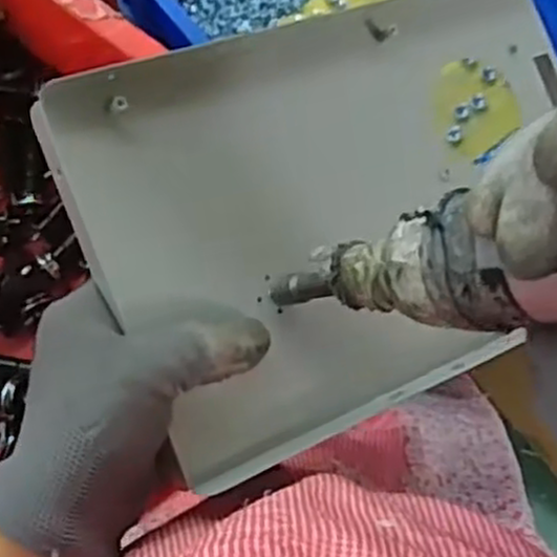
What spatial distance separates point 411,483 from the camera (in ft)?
1.416

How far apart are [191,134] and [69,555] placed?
0.178 metres

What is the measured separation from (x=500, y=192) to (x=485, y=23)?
240 millimetres

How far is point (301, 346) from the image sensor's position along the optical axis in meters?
0.345

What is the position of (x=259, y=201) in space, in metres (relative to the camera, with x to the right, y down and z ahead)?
(-0.010, -0.032, 0.348)

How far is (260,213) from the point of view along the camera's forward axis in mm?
347

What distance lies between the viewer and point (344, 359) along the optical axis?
35.7cm

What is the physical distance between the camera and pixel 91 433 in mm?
272

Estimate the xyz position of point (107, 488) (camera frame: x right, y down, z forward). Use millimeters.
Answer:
(-63, 78, 280)

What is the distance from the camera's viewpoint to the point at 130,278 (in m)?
0.307

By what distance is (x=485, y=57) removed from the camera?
428 millimetres

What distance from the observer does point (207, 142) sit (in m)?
0.343

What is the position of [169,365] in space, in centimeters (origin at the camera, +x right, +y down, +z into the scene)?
(-4.0, 3.2, 28.2)

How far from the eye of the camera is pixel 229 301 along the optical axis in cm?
32.7
